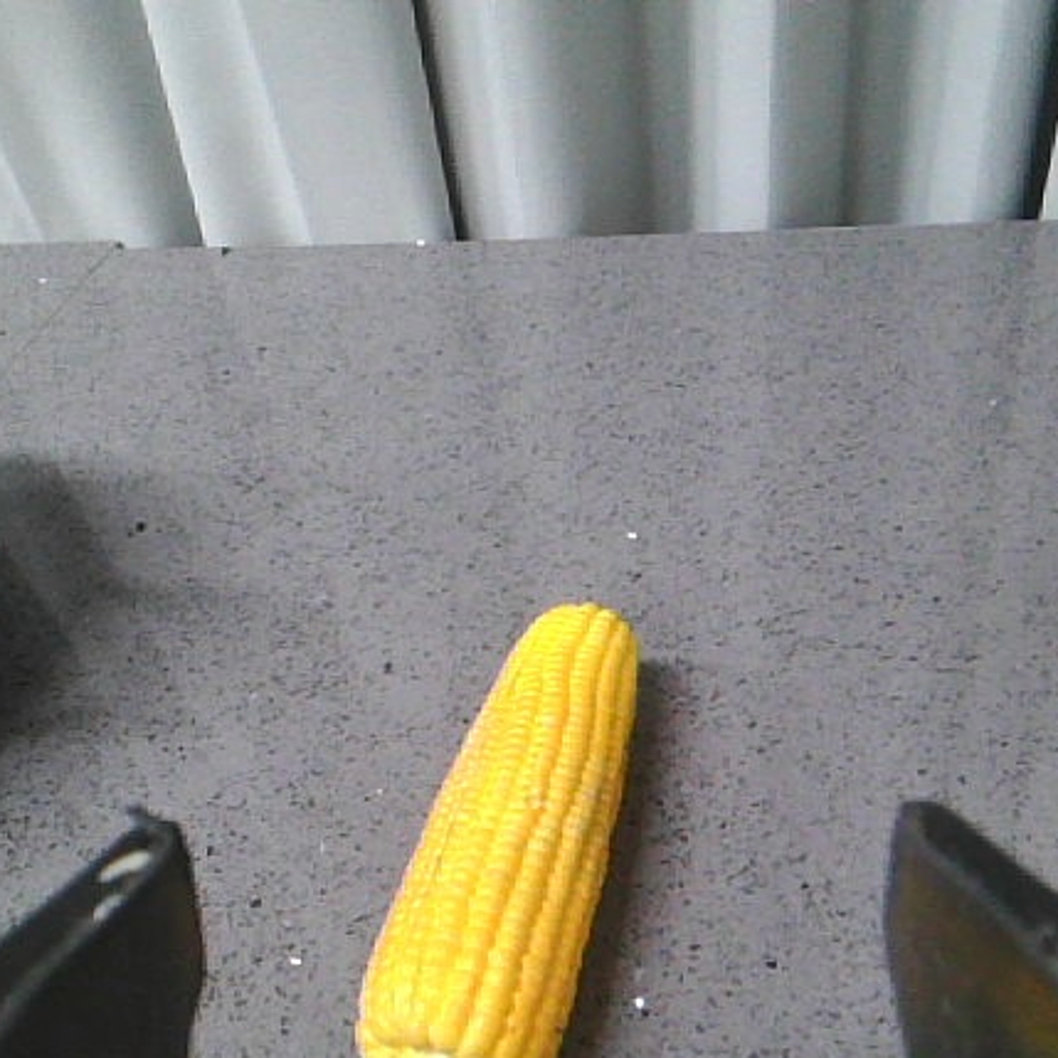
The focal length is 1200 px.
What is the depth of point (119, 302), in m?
0.660
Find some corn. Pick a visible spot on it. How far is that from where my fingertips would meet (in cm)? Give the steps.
Where the fingertips would meet: at (539, 893), depth ≈ 11.7 cm
Corn: at (469, 985), depth ≈ 27.9 cm
Forward = object depth − fingertip depth = 27.9 − 11.7 = 16.2 cm
Right of the fingertips ≈ -1.5 cm
Down from the fingertips ≈ 6.5 cm
Total distance = √(forward² + right² + down²) = √(16.2² + (-1.5)² + 6.5²) = 17.5 cm
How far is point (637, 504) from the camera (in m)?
0.477
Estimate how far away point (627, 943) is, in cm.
33.3
